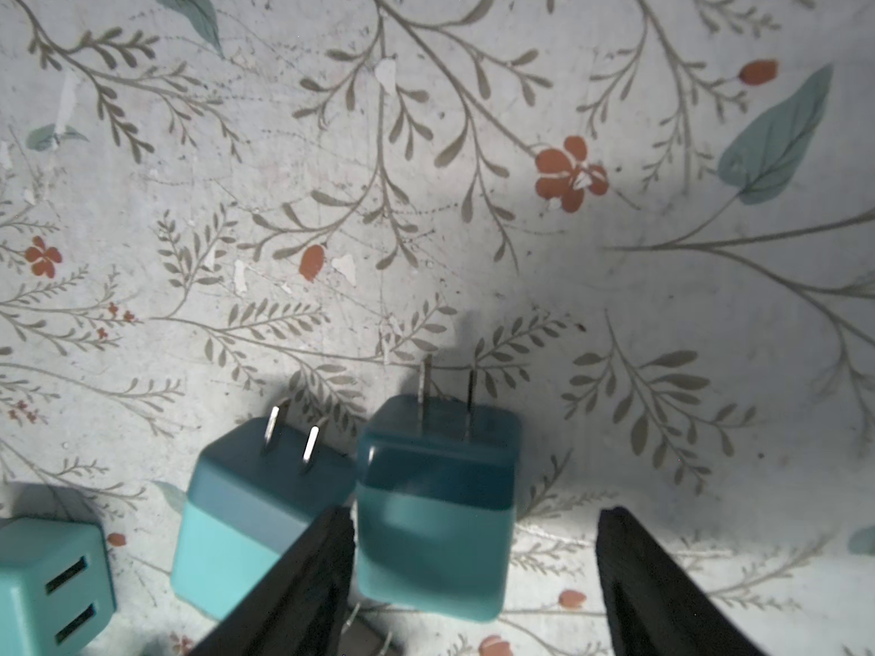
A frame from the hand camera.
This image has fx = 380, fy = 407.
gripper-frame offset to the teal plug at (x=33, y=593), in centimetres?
14.8 centimetres to the left; 4.6 centimetres down; 0.9 centimetres forward
